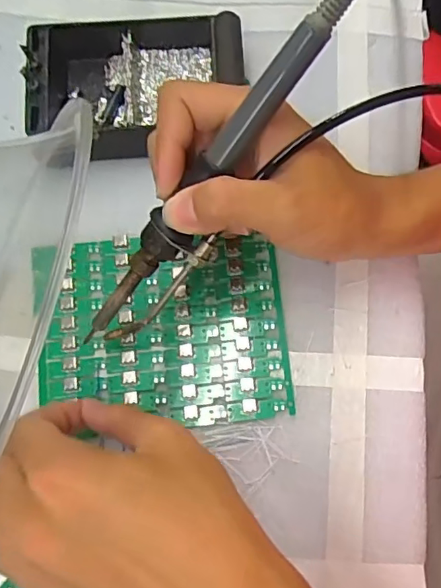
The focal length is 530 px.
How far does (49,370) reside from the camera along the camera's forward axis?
0.984 ft

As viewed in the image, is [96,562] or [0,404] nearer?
[96,562]

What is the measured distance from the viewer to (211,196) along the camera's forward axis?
22.3 cm

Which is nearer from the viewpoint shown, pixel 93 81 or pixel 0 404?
pixel 0 404

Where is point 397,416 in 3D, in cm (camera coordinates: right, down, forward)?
(9.9, 6.9, 28.5)

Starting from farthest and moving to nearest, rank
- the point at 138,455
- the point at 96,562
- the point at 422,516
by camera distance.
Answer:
the point at 422,516
the point at 138,455
the point at 96,562

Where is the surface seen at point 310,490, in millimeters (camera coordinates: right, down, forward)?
(49, 107, 274)

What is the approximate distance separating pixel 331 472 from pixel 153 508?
0.411 feet

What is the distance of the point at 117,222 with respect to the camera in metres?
0.325

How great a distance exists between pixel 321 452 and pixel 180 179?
0.161 meters

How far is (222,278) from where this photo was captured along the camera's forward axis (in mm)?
311

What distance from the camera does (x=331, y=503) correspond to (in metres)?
0.273

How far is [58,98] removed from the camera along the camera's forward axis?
1.129ft

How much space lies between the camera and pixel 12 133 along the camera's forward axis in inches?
13.76

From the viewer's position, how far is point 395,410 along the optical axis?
0.286 metres

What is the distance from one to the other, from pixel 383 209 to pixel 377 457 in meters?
0.133

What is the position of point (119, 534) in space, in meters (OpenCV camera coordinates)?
(-0.037, 0.087, 0.185)

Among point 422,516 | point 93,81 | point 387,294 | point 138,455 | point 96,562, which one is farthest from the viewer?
point 93,81

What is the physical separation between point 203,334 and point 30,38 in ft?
0.659

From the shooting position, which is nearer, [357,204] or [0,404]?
[357,204]

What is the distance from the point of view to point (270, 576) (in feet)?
0.608

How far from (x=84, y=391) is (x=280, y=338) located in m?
0.114

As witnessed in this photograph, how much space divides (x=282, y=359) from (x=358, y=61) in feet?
0.669
